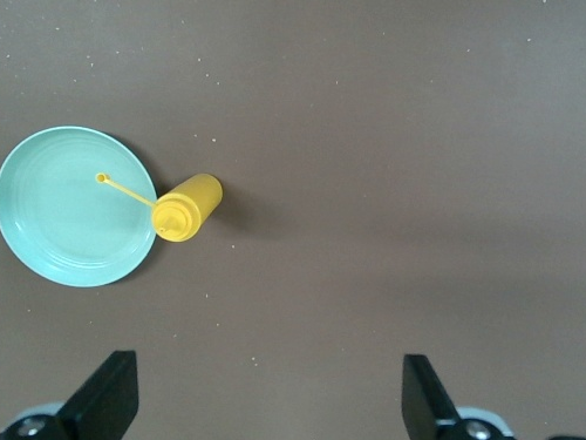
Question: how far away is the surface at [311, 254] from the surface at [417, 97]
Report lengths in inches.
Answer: 9.2 in

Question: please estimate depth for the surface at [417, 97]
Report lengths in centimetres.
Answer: 53.7 cm

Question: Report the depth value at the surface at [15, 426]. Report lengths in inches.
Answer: 4.3 in

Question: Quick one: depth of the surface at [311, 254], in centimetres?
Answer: 58.5 cm

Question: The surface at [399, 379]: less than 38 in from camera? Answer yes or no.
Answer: yes

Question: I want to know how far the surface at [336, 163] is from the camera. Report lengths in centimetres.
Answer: 55.7 cm

